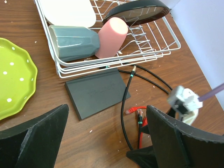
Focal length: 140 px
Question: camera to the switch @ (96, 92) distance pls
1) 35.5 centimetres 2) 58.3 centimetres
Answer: 1

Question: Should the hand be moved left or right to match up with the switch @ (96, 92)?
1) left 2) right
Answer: 1

